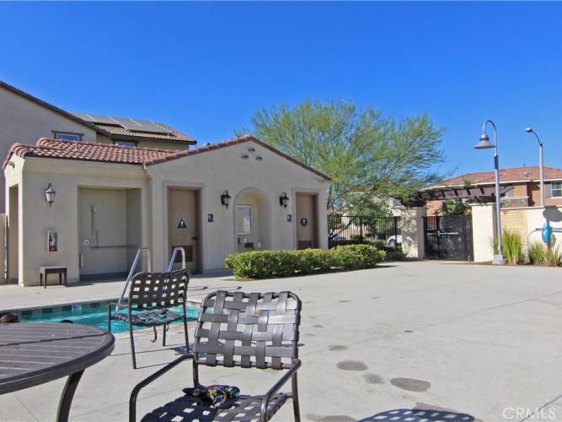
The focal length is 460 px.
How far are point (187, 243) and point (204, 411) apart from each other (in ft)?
45.2

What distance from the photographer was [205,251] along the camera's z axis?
16.1 m

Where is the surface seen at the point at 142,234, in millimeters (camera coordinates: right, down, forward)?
(-4458, 747, 15006)

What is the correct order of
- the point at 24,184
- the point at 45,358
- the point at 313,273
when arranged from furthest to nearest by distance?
1. the point at 313,273
2. the point at 24,184
3. the point at 45,358

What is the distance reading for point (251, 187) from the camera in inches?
692

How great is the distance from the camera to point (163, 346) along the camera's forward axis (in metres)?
5.91

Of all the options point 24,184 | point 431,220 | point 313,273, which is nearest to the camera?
point 24,184

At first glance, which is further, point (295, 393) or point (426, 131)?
point (426, 131)

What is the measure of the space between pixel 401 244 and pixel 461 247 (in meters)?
3.42

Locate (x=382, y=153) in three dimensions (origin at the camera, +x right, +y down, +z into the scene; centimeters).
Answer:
(485, -274, 2204)

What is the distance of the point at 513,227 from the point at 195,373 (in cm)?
1829

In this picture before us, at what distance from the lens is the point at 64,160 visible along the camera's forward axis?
1351 cm

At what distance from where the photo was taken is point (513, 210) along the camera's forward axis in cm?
1850

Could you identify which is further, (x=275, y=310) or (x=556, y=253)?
(x=556, y=253)

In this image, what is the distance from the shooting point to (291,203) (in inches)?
734

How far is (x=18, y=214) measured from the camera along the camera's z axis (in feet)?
43.9

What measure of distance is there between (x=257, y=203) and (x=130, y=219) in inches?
195

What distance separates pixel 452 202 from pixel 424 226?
12.1 feet

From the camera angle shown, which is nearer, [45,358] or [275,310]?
[45,358]

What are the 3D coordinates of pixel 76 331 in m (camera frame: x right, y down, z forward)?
(-1.23, 0.72, 2.79)

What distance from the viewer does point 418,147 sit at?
891 inches

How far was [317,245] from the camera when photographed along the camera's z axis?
19.6m

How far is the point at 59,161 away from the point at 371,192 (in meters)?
14.2
